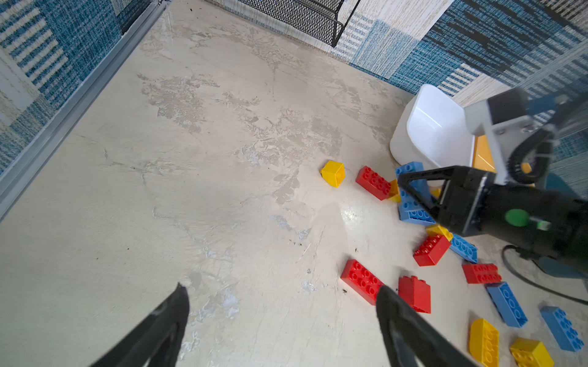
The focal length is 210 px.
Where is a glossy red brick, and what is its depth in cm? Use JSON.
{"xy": [427, 255], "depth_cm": 35.3}
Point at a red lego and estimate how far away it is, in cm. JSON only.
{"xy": [360, 279], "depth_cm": 30.9}
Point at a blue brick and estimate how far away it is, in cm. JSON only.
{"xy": [515, 319], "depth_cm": 36.7}
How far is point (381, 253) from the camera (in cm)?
36.1
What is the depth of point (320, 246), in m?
0.332
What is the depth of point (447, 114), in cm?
54.3
